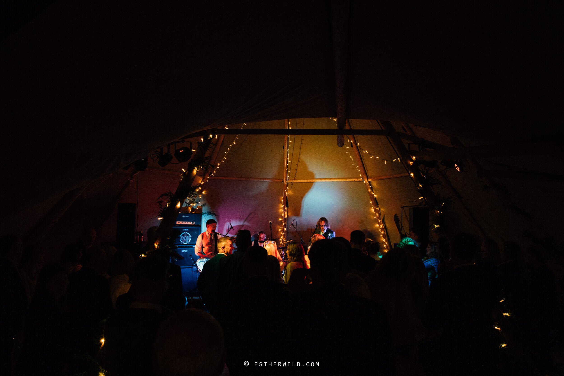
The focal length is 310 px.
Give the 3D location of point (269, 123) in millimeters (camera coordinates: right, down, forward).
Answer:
(-405, -2064, 9938)

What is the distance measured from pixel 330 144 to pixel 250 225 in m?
3.56

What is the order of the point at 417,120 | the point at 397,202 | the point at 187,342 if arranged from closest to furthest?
1. the point at 187,342
2. the point at 417,120
3. the point at 397,202

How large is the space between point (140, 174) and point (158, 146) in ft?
19.0

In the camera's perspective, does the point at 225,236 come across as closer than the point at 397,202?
Yes

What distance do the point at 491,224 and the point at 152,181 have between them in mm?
8297

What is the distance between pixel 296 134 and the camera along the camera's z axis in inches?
208

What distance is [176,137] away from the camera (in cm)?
309

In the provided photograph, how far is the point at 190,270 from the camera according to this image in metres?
6.96

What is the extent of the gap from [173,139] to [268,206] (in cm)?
725

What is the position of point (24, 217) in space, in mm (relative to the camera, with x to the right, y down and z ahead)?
(-3691, 429, 4477)

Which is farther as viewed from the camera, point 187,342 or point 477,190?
point 477,190

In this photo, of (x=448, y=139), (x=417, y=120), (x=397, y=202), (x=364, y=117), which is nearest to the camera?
(x=417, y=120)

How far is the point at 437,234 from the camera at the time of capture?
20.7ft

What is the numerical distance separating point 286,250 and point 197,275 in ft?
7.27

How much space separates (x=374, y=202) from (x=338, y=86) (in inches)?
258

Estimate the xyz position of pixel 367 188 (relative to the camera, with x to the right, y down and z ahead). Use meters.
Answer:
(2.64, 0.01, 9.64)

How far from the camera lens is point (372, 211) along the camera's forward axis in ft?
32.4

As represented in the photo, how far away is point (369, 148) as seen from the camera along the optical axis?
9031 millimetres

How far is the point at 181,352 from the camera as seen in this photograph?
3.23 feet

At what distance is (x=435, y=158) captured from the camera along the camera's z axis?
4.50m

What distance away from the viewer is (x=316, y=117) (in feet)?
16.1

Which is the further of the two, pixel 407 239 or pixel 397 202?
pixel 397 202
